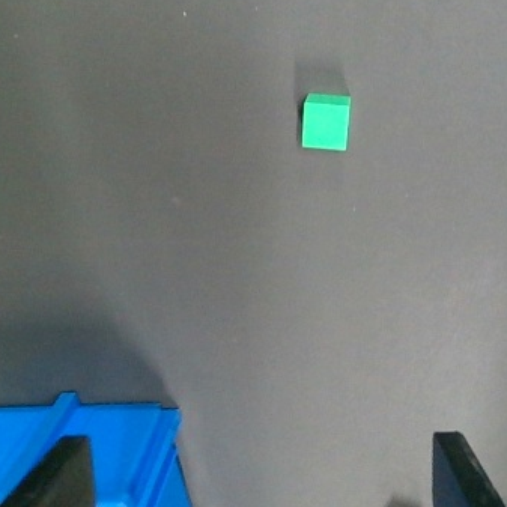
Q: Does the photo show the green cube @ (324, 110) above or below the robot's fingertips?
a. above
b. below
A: a
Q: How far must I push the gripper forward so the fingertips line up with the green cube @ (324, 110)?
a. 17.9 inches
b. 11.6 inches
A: b
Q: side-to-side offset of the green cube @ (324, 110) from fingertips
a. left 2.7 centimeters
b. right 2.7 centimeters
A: b
